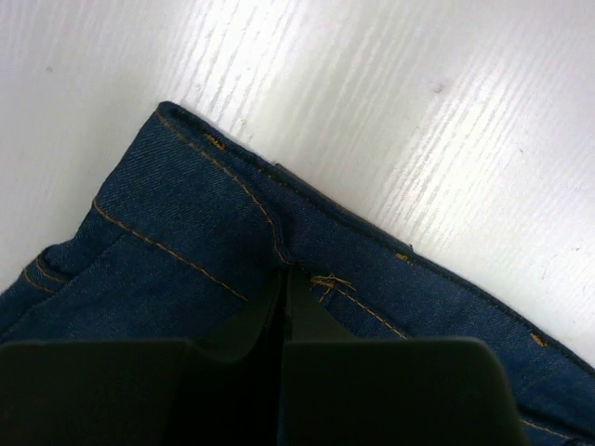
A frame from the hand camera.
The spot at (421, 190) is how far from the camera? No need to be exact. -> Approx. 6 inches.
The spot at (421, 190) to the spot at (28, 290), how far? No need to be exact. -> Approx. 7 inches.
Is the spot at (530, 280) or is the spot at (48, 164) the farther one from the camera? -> The spot at (530, 280).
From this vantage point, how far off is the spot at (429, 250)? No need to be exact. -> Approx. 6 inches.
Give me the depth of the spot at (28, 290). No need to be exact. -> Approx. 6 inches.
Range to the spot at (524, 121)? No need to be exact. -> Approx. 5 inches.
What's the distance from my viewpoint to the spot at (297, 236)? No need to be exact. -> Approx. 6 inches.
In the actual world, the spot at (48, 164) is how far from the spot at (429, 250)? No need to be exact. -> Approx. 6 inches.
